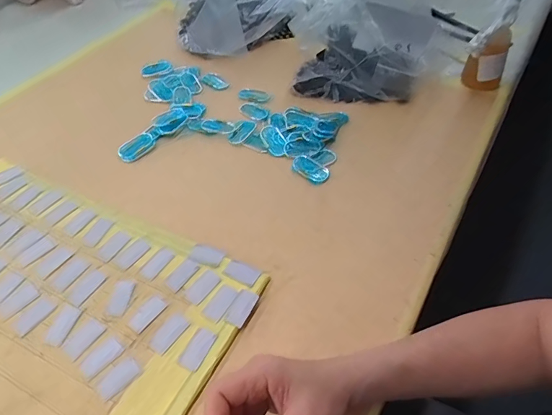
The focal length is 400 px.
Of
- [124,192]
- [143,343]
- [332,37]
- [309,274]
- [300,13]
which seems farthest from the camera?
[300,13]

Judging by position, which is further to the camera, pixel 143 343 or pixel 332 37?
pixel 332 37

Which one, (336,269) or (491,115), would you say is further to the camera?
(491,115)

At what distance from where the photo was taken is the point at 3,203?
553mm

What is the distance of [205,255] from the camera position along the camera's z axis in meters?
0.494

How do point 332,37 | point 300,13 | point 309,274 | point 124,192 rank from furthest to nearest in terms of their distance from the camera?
point 300,13, point 332,37, point 124,192, point 309,274

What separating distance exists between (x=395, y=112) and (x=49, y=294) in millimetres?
610

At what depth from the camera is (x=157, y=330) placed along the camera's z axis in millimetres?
439

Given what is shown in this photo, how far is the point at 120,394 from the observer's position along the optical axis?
0.396 metres

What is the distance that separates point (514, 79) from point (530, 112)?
0.272 m

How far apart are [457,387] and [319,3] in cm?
65.5

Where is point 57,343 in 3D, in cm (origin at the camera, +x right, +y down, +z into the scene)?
(-23.4, 14.6, 43.2)

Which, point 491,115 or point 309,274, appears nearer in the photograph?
point 309,274

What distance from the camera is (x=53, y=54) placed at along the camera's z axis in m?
0.931

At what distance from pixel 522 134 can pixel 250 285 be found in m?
0.418

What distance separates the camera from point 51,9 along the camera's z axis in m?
0.973

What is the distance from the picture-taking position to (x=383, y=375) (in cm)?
34.7

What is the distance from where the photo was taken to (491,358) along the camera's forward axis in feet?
1.183

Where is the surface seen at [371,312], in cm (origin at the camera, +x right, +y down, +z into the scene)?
(10.6, 11.5, 44.1)

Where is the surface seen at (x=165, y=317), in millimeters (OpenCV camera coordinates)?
(-123, 122, 448)

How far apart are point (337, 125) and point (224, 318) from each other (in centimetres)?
36.6

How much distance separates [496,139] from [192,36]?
0.585m

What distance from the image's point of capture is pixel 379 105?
27.94 inches
